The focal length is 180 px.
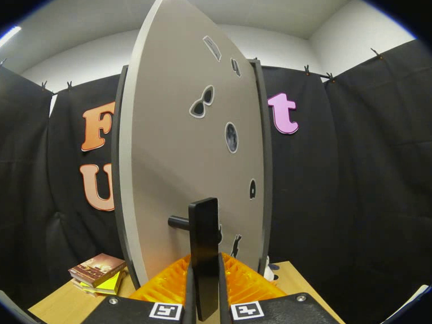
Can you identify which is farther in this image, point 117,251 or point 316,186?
point 316,186

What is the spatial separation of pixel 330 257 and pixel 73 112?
6.299 ft

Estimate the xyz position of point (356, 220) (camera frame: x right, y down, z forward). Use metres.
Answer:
(0.832, 0.362, 0.797)

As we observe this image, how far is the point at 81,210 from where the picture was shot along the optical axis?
2.611 feet

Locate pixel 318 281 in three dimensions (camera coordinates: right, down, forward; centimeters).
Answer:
(71.9, 90.6, 85.0)

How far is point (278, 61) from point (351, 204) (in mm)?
1174

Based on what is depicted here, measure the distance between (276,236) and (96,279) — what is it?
92.0 centimetres

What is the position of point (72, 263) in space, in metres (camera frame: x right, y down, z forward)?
(-0.864, 0.669, 0.679)

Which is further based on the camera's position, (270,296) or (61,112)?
(61,112)

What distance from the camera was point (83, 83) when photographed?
0.890 meters

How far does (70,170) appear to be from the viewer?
2.667ft

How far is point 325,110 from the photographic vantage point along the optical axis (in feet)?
3.098

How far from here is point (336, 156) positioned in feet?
3.030

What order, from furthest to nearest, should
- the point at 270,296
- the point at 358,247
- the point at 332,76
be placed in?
the point at 332,76 → the point at 358,247 → the point at 270,296

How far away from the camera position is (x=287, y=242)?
0.902 m

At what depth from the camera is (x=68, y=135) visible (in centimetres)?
83.6

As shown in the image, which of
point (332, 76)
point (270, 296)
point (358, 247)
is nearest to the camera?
point (270, 296)

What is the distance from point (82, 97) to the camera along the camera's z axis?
0.866 m

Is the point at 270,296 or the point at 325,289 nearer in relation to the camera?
the point at 270,296

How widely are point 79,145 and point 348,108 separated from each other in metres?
1.580

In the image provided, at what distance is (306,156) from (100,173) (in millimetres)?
1101

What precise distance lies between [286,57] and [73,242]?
1985 millimetres

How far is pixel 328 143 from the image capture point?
93.3cm
